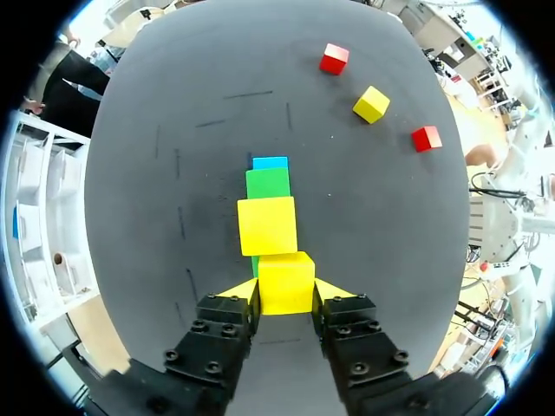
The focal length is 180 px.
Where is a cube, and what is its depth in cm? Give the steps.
Position in the image: (286, 281)
Opposite edges: (258, 286), (315, 281)
Apparent span = √((315 - 258)² + (286 - 281)²) = 57 px
True span ≈ 3.1 cm
Depth = focal length × true span / apparent span = 180 × 3.1 / 57 = 9.8 cm
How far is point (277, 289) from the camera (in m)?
0.094
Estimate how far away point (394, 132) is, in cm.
19.5
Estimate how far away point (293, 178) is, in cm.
18.6
